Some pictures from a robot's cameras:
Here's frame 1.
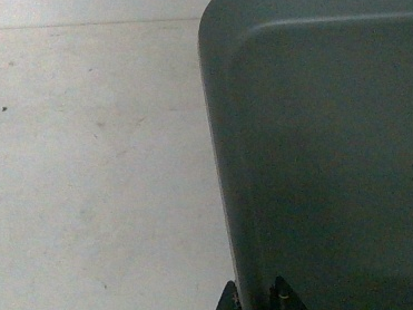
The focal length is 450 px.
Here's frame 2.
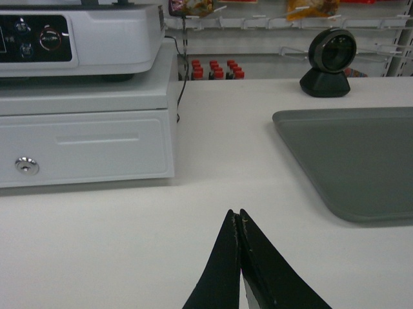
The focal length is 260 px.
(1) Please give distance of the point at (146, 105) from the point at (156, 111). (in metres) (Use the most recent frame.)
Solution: Looks like 0.011 m.
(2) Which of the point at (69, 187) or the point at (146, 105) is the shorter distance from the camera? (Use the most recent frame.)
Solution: The point at (146, 105) is the nearer one.
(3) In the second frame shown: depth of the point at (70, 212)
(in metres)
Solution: The point at (70, 212) sits about 0.271 m away.
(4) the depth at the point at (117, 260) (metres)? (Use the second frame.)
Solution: The camera is 0.223 m from the point at (117, 260).
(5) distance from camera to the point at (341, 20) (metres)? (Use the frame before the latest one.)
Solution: I'd say 0.156 m.
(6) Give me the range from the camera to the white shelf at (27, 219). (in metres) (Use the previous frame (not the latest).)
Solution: Roughly 0.203 m.
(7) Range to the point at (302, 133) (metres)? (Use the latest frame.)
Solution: The point at (302, 133) sits about 0.419 m away.
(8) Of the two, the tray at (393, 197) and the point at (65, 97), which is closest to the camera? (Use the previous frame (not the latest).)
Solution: The tray at (393, 197) is nearer the lens.
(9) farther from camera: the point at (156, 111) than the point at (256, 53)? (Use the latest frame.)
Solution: no
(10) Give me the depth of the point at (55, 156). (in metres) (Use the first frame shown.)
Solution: Looks like 0.225 m.
